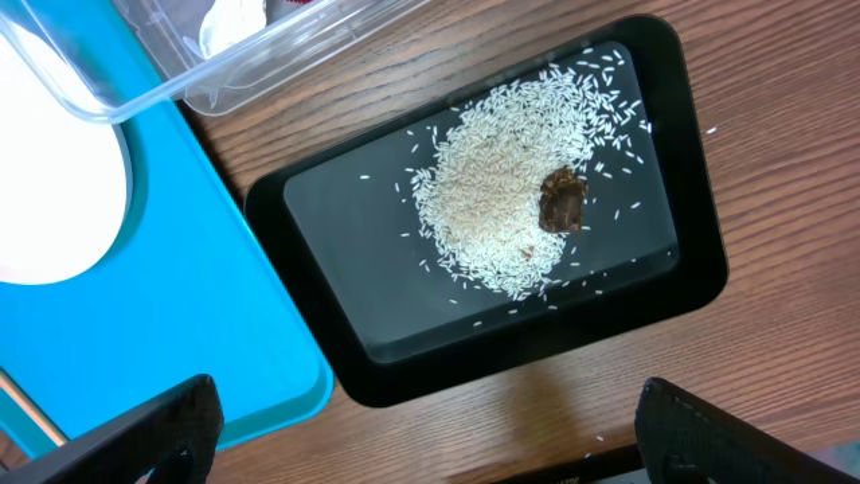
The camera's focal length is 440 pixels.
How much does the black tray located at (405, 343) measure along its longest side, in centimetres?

approximately 28.2 centimetres

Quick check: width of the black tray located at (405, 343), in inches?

approximately 7.7 inches

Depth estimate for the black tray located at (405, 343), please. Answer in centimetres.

approximately 34.9 centimetres

